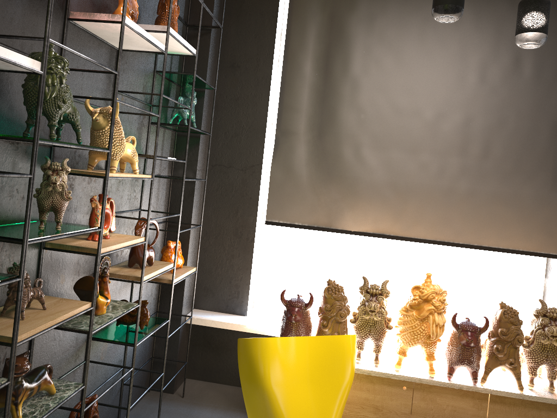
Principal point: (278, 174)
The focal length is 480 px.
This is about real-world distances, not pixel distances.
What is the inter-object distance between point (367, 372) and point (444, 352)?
729 mm

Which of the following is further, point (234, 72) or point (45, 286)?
point (234, 72)

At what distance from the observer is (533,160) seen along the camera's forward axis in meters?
3.55

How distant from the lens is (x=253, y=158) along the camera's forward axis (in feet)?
12.6

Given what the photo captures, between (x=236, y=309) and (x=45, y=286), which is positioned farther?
(x=236, y=309)

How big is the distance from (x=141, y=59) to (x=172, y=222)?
1.25 metres

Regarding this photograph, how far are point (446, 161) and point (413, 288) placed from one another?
111 cm

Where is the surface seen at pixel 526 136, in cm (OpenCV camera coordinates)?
(183, -28, 356)

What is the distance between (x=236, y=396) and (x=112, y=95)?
243cm

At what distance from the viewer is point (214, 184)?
3867 millimetres

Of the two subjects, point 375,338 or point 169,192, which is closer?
point 375,338

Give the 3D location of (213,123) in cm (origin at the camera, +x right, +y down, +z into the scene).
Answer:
(-52, -41, 388)

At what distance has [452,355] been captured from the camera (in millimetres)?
2997

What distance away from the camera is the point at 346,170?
12.1 feet

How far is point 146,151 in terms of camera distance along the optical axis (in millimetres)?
3083

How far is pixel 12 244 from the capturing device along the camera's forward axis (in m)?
1.91

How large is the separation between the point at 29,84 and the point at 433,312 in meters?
2.49

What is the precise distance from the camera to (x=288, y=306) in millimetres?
3102

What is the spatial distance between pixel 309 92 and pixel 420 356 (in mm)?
2122

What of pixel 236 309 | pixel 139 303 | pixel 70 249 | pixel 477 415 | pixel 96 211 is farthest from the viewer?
pixel 236 309

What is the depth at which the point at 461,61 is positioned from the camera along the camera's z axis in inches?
143

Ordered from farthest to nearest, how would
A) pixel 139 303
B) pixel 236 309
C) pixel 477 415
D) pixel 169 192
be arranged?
pixel 236 309
pixel 169 192
pixel 477 415
pixel 139 303

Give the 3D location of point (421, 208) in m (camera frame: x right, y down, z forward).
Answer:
(1.09, 0.26, 3.64)
